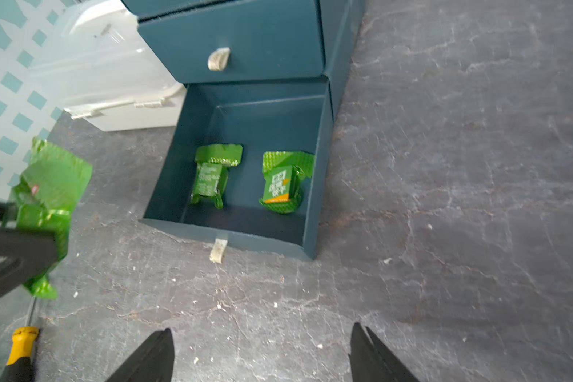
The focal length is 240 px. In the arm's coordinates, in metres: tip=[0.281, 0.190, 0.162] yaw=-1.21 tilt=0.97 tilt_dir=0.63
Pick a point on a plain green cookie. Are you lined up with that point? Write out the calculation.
Plain green cookie: pixel (212, 177)
Going straight down, the gripper lands at: (318, 346)
Offset right in the image ~ -0.112 m
Offset up in the image ~ 0.178 m
Image right, in the arm's axes = (cos(yaw), sin(yaw)) = (cos(-1.21), sin(-1.21)) = (0.353, -0.936)
Image up, in the arm's axes = (-sin(yaw), cos(yaw)) = (0.936, 0.353)
Move = offset right * image right + offset up * image up = -0.112 * (0.353, -0.936) + 0.178 * (0.936, 0.353) = (0.127, 0.168) m
New position = tip + move = (0.281, 0.190) + (0.127, 0.168) = (0.408, 0.358) m
Length of the move = sqrt(0.127**2 + 0.168**2) = 0.211 m
Lined up (within 0.02 m)? 0.211 >= 0.02, so no
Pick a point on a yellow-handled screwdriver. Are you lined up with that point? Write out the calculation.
Yellow-handled screwdriver: pixel (13, 378)
Going straight down, the gripper lands at: (318, 346)
Offset right in the image ~ -0.386 m
Offset up in the image ~ -0.039 m
Image right, in the arm's axes = (cos(yaw), sin(yaw)) = (cos(-1.21), sin(-1.21)) = (0.353, -0.936)
Image up, in the arm's axes = (-sin(yaw), cos(yaw)) = (0.936, 0.353)
Move = offset right * image right + offset up * image up = -0.386 * (0.353, -0.936) + (-0.039) * (0.936, 0.353) = (-0.173, 0.348) m
New position = tip + move = (0.281, 0.190) + (-0.173, 0.348) = (0.108, 0.538) m
Length of the move = sqrt((-0.173)**2 + 0.348**2) = 0.389 m
Lined up (within 0.02 m)? 0.389 >= 0.02, so no
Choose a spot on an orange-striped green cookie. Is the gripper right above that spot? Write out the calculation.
Orange-striped green cookie: pixel (280, 184)
Going straight down, the gripper lands at: (318, 346)
Offset right in the image ~ -0.021 m
Offset up in the image ~ 0.147 m
Image right, in the arm's axes = (cos(yaw), sin(yaw)) = (cos(-1.21), sin(-1.21)) = (0.353, -0.936)
Image up, in the arm's axes = (-sin(yaw), cos(yaw)) = (0.936, 0.353)
Move = offset right * image right + offset up * image up = -0.021 * (0.353, -0.936) + 0.147 * (0.936, 0.353) = (0.130, 0.072) m
New position = tip + move = (0.281, 0.190) + (0.130, 0.072) = (0.411, 0.262) m
Length of the move = sqrt(0.130**2 + 0.072**2) = 0.149 m
Lined up (within 0.02 m)? 0.149 >= 0.02, so no
